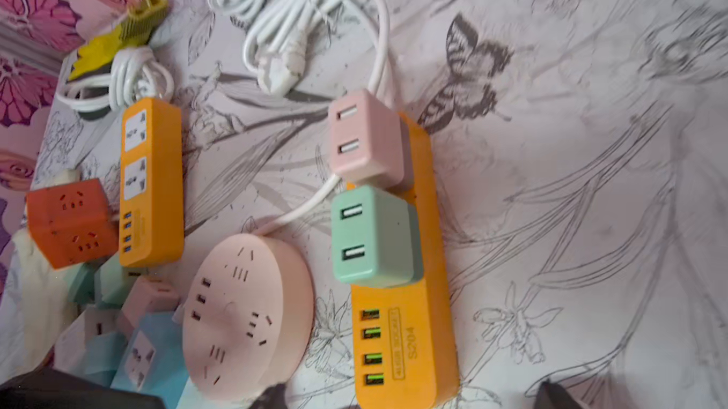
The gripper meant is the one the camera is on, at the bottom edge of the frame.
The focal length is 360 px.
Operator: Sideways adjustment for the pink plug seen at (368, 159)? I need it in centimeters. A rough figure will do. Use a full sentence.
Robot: Lining my fingers up with the pink plug seen at (368, 159) takes a sideways move of 2 centimeters to the left.
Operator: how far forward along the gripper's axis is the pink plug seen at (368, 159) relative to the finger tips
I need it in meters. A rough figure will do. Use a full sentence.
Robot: Along the gripper's pointing direction, the pink plug seen at (368, 159) lies ahead of the fingertips by 0.10 meters.
